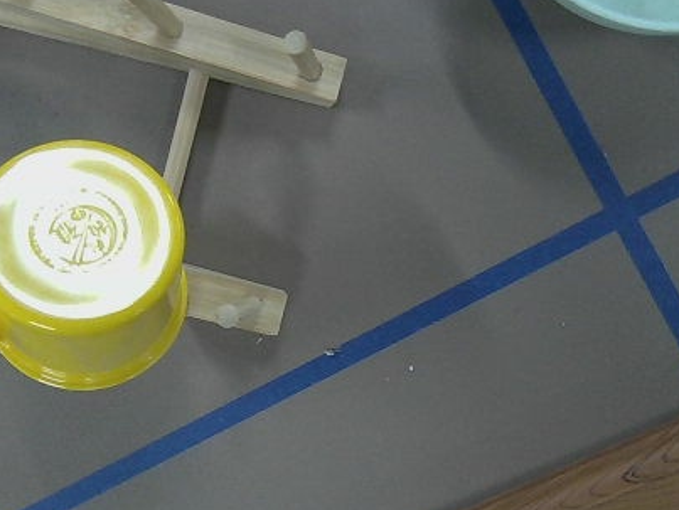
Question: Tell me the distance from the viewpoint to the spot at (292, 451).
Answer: 0.345 metres.

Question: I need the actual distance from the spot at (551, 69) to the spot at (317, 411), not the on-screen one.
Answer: 0.178 metres.

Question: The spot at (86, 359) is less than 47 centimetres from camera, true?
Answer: Yes.

